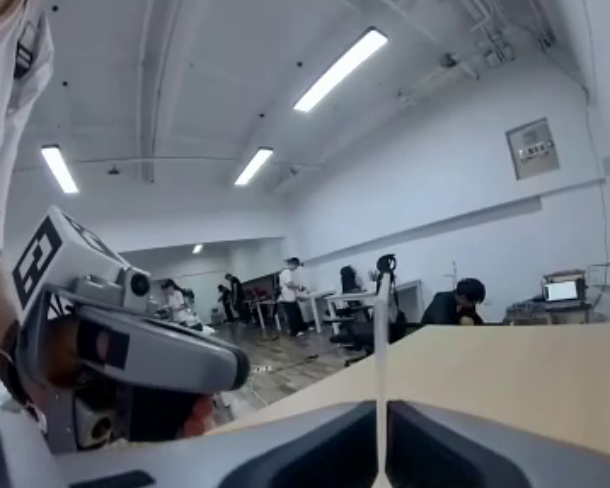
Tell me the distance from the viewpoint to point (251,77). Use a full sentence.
Seen from the camera, point (251,77) lies at a depth of 2.869 meters.
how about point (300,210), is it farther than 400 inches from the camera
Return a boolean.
false
